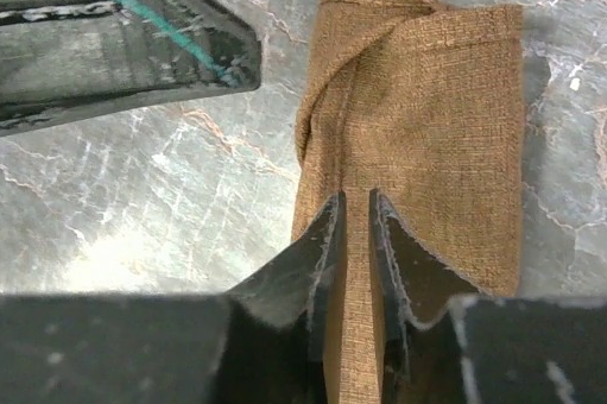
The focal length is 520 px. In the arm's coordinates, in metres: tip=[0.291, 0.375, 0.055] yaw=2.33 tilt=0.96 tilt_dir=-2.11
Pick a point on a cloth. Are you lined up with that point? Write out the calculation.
Cloth: at (409, 118)
Spot straight below the gripper: (403, 194)
Gap right in the image ≈ 0.009 m
Gap up in the image ≈ 0.026 m
Image right, in the arm's axes = (cos(yaw), sin(yaw)) = (cos(2.33), sin(2.33)) = (-0.688, 0.725)
Image up, in the arm's axes = (-sin(yaw), cos(yaw)) = (-0.725, -0.688)
Move = gap right × image right + gap up × image up = 0.009 × (-0.688, 0.725) + 0.026 × (-0.725, -0.688) = (-0.025, -0.011) m
Goal = tip + move = (0.291, 0.375) + (-0.025, -0.011) = (0.266, 0.364) m
Length of the move = √((-0.025)² + (-0.011)²) = 0.027 m
Lined up (within 0.02 m)? 0.027 ≥ 0.02, so no
